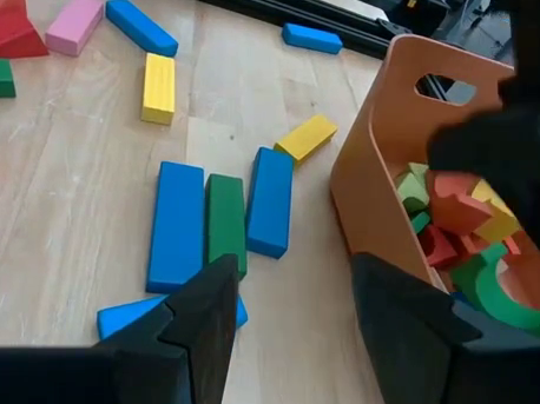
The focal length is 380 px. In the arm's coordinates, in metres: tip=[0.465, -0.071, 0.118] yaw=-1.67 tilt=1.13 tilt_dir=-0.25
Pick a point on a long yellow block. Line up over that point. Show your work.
Long yellow block: pixel (158, 98)
Spot straight below the gripper: (203, 394)
Error right in the image ≈ -0.062 m
Error up in the image ≈ 0.200 m
Image right, in the arm's axes = (cos(yaw), sin(yaw)) = (cos(-1.67), sin(-1.67)) = (-0.099, -0.995)
Image up, in the arm's axes = (-sin(yaw), cos(yaw)) = (0.995, -0.099)
Move = error right × image right + error up × image up = -0.062 × (-0.099, -0.995) + 0.200 × (0.995, -0.099) = (0.205, 0.042) m
Target = tip + move = (0.465, -0.071) + (0.205, 0.042) = (0.670, -0.029) m
Distance to move = √(0.205² + 0.042²) = 0.209 m
Lined up to begin with (within 0.02 m)? 0.209 ≥ 0.02, so no
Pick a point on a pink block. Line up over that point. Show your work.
Pink block: pixel (78, 20)
Spot straight below the gripper: (203, 394)
Error right in the image ≈ -0.142 m
Error up in the image ≈ 0.270 m
Image right, in the arm's axes = (cos(yaw), sin(yaw)) = (cos(-1.67), sin(-1.67)) = (-0.099, -0.995)
Image up, in the arm's axes = (-sin(yaw), cos(yaw)) = (0.995, -0.099)
Move = error right × image right + error up × image up = -0.142 × (-0.099, -0.995) + 0.270 × (0.995, -0.099) = (0.283, 0.115) m
Target = tip + move = (0.465, -0.071) + (0.283, 0.115) = (0.748, 0.044) m
Distance to move = √(0.283² + 0.115²) = 0.305 m
Lined up to begin with (within 0.02 m)? 0.305 ≥ 0.02, so no
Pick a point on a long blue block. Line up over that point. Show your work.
Long blue block: pixel (269, 207)
Spot straight below the gripper: (203, 394)
Error right in the image ≈ 0.031 m
Error up in the image ≈ 0.121 m
Image right, in the arm's axes = (cos(yaw), sin(yaw)) = (cos(-1.67), sin(-1.67)) = (-0.099, -0.995)
Image up, in the arm's axes = (-sin(yaw), cos(yaw)) = (0.995, -0.099)
Move = error right × image right + error up × image up = 0.031 × (-0.099, -0.995) + 0.121 × (0.995, -0.099) = (0.117, -0.043) m
Target = tip + move = (0.465, -0.071) + (0.117, -0.043) = (0.582, -0.114) m
Distance to move = √(0.117² + (-0.043)²) = 0.125 m
Lined up to begin with (within 0.02 m)? 0.125 ≥ 0.02, so no
